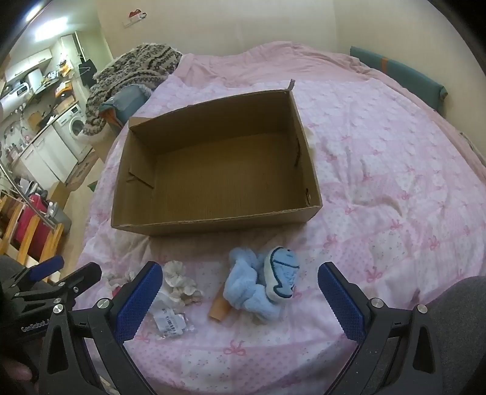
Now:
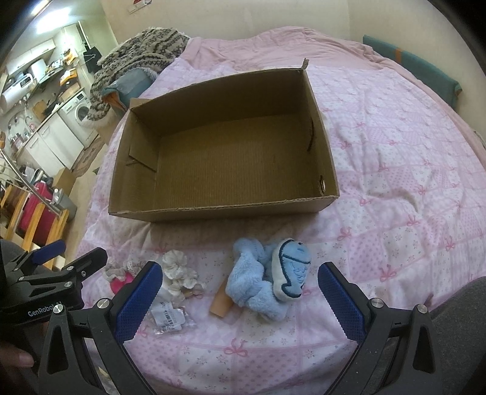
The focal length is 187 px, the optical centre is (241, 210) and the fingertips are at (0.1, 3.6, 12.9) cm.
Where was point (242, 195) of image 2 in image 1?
[235, 208]
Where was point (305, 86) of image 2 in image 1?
[291, 107]
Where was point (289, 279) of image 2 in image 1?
[280, 281]
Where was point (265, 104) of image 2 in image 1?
[255, 124]
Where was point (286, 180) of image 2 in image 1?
[275, 194]
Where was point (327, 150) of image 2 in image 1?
[311, 166]
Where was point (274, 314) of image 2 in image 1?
[268, 313]
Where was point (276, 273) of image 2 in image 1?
[268, 277]
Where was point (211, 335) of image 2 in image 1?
[210, 338]
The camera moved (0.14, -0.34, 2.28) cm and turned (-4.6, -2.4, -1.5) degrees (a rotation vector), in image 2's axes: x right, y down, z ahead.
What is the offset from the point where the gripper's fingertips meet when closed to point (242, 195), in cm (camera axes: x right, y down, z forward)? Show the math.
Same point in image 1: (235, 208)
Lens distortion: small
With the camera's turn undone = (235, 208) rotated by (4.6, 2.4, 1.5) degrees = (243, 193)
Disparity in y = 193 - 195 = -2 px, too small to triangulate
Depth by eye: about 27.6 cm
Right of the camera = (x - centre x) * depth / focal length = (242 - 241) * 27.6 / 187 = 0.1 cm
Down from the camera = (y - centre y) * depth / focal length = (195 - 210) * 27.6 / 187 = -2.2 cm
Offset = (right, down, depth) - fingertips = (0.1, -2.2, 27.6) - (0.1, 3.6, 12.9) = (0.0, -5.8, 14.7) cm
Between the fingers? no
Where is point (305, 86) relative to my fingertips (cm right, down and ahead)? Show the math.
Same point in image 1: (291, 107)
Lens distortion: too large to triangulate
Depth by eye: about 19.7 cm
Right of the camera: about 8.4 cm
Down from the camera: about -16.4 cm
Offset = (right, down, depth) - fingertips = (8.4, -16.4, 19.7) - (0.1, 3.6, 12.9) = (8.3, -20.0, 6.8) cm
Between the fingers? no
